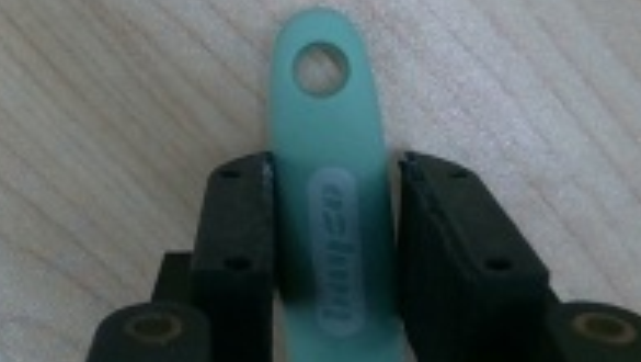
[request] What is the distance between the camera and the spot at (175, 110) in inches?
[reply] 4.2 in.
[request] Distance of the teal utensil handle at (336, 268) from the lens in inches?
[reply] 3.5 in.
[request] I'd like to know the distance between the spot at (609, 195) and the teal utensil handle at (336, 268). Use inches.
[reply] 1.9 in.
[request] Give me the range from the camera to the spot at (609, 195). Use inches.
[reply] 4.4 in.
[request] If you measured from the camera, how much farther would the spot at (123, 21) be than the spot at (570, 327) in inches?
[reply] 1.4 in.
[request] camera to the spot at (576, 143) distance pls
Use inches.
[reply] 4.4 in.
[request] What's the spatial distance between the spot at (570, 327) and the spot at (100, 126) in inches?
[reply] 2.8 in.
